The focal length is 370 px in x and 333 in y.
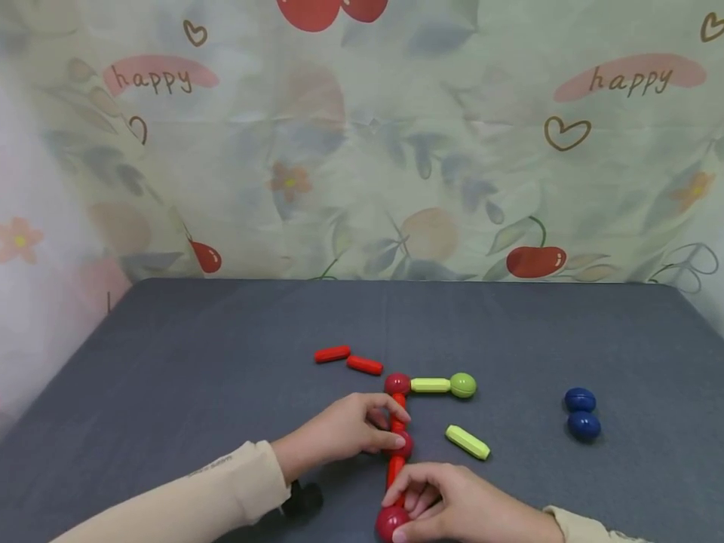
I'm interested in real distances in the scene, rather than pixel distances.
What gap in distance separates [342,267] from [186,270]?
1.153 feet

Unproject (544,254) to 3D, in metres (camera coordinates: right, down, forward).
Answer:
(0.317, -0.034, 0.647)

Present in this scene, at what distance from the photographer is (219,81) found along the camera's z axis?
0.501 metres

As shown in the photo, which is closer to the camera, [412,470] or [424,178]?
[412,470]

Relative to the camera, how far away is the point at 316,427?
1.195ft

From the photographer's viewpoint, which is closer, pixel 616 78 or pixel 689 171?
pixel 616 78

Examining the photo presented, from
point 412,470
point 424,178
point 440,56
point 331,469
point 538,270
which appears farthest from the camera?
point 538,270

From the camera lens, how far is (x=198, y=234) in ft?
2.189

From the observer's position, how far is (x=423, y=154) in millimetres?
569

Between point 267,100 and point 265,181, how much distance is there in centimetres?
13.3

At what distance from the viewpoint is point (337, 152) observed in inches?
22.46

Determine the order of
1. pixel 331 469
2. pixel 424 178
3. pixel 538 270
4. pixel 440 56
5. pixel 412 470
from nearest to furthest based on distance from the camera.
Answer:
pixel 412 470 → pixel 331 469 → pixel 440 56 → pixel 424 178 → pixel 538 270

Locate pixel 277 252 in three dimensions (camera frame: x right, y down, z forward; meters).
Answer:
(-0.158, -0.041, 0.704)

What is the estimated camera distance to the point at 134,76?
0.503 m

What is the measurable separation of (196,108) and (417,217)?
1.241 ft

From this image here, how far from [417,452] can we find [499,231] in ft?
1.298

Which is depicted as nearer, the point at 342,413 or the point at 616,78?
the point at 342,413

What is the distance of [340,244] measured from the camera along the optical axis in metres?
0.693

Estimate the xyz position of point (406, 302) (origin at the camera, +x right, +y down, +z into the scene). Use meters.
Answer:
(0.078, 0.059, 0.658)

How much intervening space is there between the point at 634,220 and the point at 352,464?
22.64 inches

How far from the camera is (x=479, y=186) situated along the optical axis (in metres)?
0.584

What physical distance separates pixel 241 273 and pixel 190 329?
156 millimetres

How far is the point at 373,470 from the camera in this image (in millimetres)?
452
